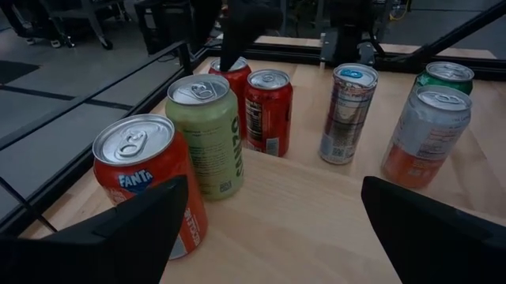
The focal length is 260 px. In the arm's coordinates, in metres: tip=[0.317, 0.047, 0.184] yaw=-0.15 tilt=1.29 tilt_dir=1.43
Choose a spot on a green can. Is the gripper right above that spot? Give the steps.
Green can: pixel (201, 106)
Spot straight below the gripper: below the picture
Error right in the picture ≈ -0.054 m
Error up in the picture ≈ 0.111 m
Picture right, in the arm's axes = (cos(yaw), sin(yaw)) = (cos(-0.15), sin(-0.15)) = (0.989, -0.149)
Picture up, in the arm's axes = (-sin(yaw), cos(yaw)) = (0.149, 0.989)
Move = error right × picture right + error up × picture up = -0.054 × (0.989, -0.149) + 0.111 × (0.149, 0.989) = (-0.037, 0.118) m
Goal = tip + move = (0.317, 0.047) + (-0.037, 0.118) = (0.280, 0.165) m
Distance to move = √((-0.037)² + 0.118²) = 0.124 m
Lined up (within 0.02 m)? 0.124 ≥ 0.02, so no
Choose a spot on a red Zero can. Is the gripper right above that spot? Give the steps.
Red Zero can: pixel (267, 90)
Spot straight below the gripper: below the picture
Error right in the picture ≈ 0.005 m
Error up in the picture ≈ 0.215 m
Picture right, in the arm's axes = (cos(yaw), sin(yaw)) = (cos(-0.15), sin(-0.15)) = (0.989, -0.149)
Picture up, in the arm's axes = (-sin(yaw), cos(yaw)) = (0.149, 0.989)
Move = error right × picture right + error up × picture up = 0.005 × (0.989, -0.149) + 0.215 × (0.149, 0.989) = (0.037, 0.212) m
Goal = tip + move = (0.317, 0.047) + (0.037, 0.212) = (0.354, 0.259) m
Distance to move = √(0.037² + 0.212²) = 0.215 m
Lined up (within 0.02 m)? 0.215 ≥ 0.02, so no
